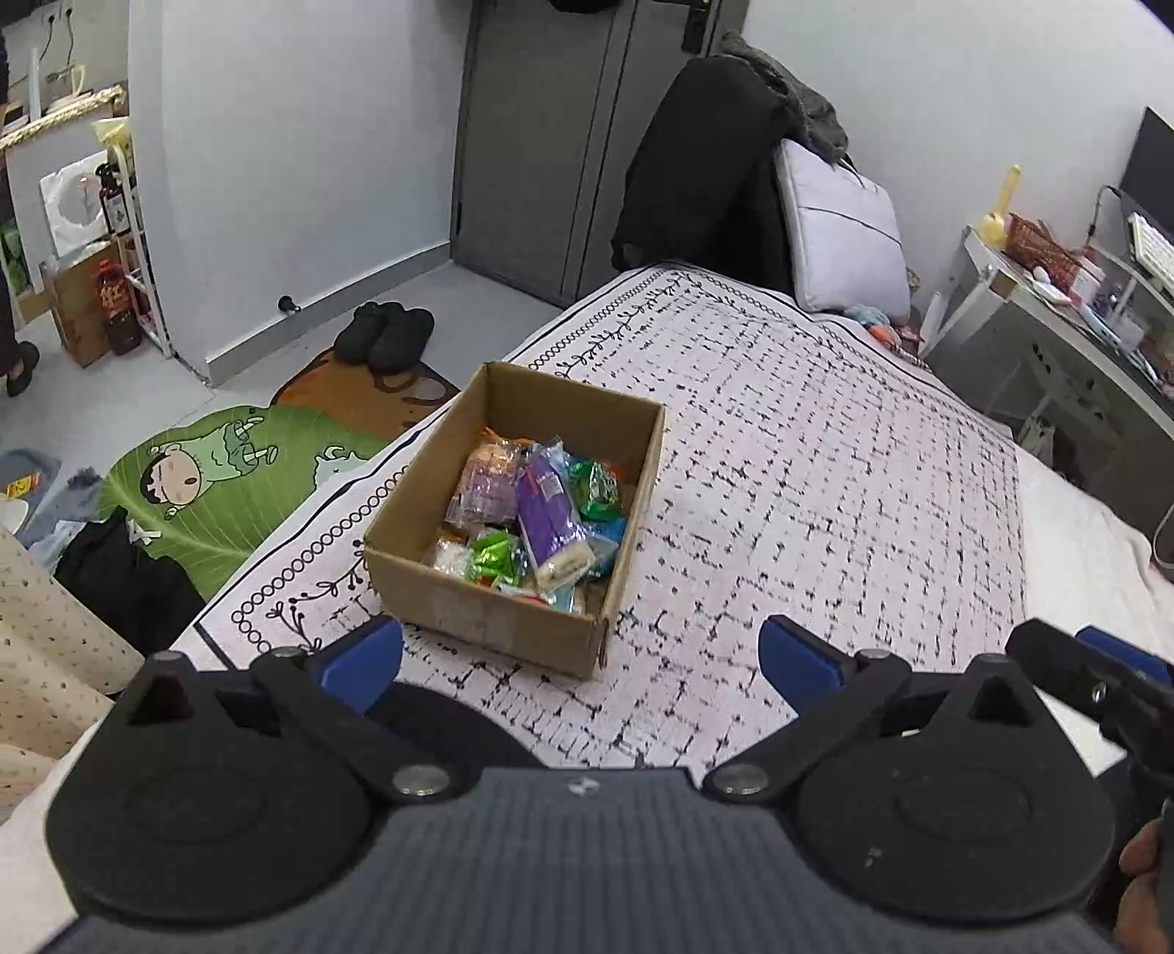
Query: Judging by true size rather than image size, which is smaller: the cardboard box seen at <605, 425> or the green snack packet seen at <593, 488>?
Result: green snack packet
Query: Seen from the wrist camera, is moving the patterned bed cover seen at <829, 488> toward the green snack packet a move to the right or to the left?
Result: left
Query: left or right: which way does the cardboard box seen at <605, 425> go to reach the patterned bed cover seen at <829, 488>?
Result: right
